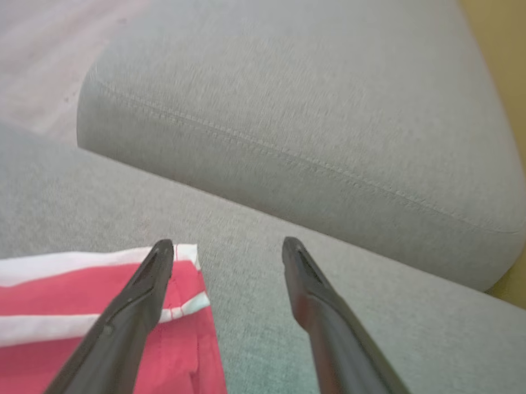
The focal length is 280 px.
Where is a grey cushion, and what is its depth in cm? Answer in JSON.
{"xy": [311, 107], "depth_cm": 28.8}
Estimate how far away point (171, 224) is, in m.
0.177
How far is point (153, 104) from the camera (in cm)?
29.2
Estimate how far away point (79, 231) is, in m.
0.160
